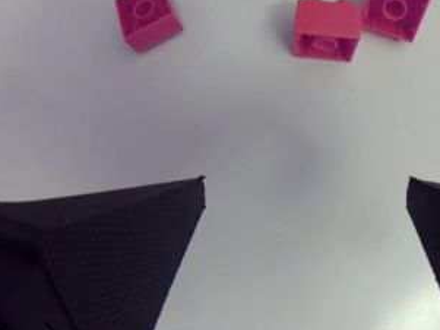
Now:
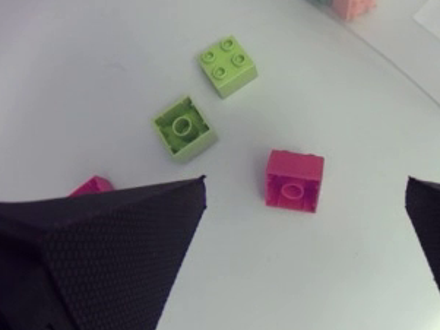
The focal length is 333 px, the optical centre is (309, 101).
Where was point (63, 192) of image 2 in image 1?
[107, 6]
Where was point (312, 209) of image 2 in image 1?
[405, 37]
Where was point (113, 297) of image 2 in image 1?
on the gripper
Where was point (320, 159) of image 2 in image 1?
out of view
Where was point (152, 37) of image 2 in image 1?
out of view
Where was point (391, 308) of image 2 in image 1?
out of view
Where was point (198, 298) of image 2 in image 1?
[253, 128]
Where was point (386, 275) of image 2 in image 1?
out of view
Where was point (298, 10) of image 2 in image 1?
out of view
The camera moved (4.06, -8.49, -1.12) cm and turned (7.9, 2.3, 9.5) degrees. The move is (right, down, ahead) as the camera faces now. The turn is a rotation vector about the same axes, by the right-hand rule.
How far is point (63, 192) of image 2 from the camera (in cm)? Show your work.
In image 1: (107, 6)
Lens distortion: too large to triangulate
Estimated depth ≈ 20.1 cm
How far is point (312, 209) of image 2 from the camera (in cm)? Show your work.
In image 1: (405, 37)
Lens distortion: too large to triangulate
Estimated depth ≈ 19.6 cm
